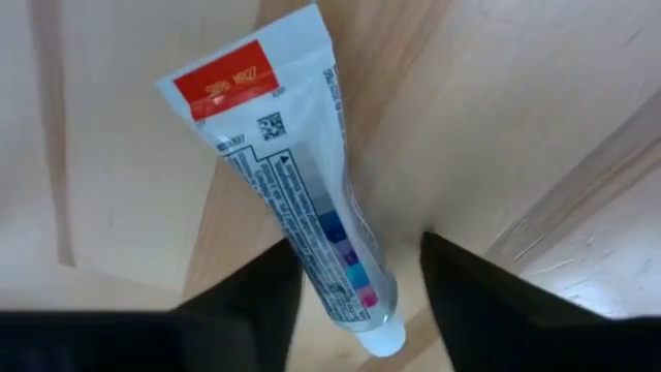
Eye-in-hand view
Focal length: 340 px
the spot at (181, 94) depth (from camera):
6 cm
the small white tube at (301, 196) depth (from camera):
7 cm
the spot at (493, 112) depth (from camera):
8 cm
